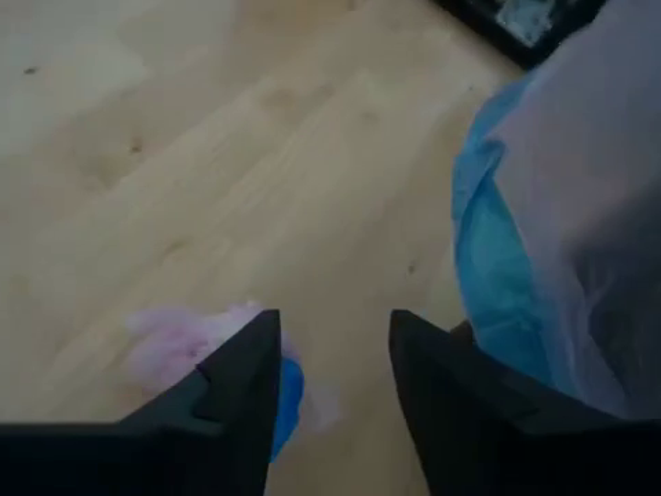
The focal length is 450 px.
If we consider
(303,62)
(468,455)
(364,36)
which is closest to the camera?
(468,455)

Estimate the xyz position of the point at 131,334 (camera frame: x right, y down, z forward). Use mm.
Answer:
(-86, 37, 187)

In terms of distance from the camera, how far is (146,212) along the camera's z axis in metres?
0.219

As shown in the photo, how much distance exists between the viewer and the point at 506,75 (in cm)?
48.3

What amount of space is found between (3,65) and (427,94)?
1.014 ft

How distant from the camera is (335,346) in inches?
8.98

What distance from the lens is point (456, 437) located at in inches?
2.89

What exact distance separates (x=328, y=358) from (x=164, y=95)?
0.595 ft

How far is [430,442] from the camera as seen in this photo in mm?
84

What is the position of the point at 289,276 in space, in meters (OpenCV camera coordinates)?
(-0.022, 0.015, 0.238)

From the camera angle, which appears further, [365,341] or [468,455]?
[365,341]

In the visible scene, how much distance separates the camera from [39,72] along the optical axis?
0.231 meters

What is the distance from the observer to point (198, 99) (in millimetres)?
273

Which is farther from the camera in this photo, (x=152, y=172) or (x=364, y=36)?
(x=364, y=36)

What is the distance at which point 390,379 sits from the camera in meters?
0.232

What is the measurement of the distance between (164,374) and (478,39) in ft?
1.582

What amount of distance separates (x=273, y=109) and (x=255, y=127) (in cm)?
2.5

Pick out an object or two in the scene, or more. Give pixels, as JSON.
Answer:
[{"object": "bag", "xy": [627, 207]}]
